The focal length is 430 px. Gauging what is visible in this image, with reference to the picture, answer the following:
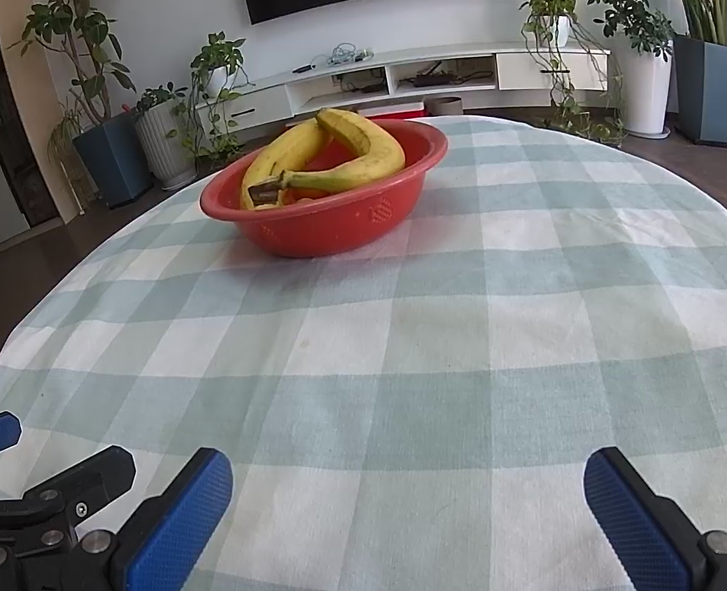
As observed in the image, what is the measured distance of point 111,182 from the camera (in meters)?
2.223

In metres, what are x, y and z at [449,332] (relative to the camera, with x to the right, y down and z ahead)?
(0.044, 0.019, 0.215)

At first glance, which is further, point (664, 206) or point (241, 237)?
point (241, 237)

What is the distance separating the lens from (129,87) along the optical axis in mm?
2014

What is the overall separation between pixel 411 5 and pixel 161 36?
141.6cm

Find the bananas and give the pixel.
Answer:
(329, 158)

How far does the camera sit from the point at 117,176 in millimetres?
2195

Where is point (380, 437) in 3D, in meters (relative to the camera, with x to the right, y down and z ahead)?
(0.007, 0.059, 0.172)

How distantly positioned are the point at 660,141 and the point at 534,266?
6.777 feet

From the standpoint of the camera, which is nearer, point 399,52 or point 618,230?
point 618,230

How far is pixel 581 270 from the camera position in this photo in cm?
23.2

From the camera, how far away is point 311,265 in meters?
0.297

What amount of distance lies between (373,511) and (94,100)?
293.7cm

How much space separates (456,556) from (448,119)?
535 mm

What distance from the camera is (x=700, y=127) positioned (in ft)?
4.954

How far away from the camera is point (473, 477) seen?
0.483 ft

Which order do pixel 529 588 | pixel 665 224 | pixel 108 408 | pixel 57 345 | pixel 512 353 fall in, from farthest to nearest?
pixel 57 345 > pixel 665 224 > pixel 108 408 > pixel 512 353 > pixel 529 588

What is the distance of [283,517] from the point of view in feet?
0.492
